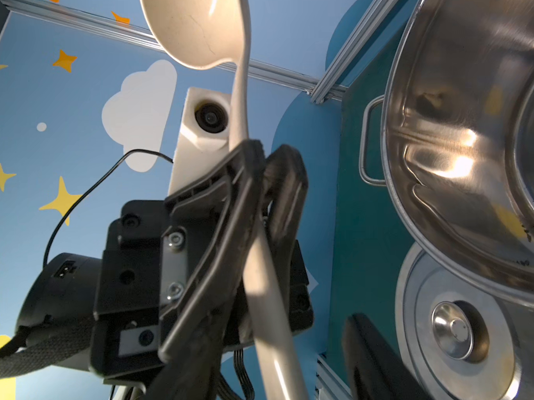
1. Is the arm lined up on the spoon at 263,280, give or take 3.6 centimetres? (Y/N)
Y
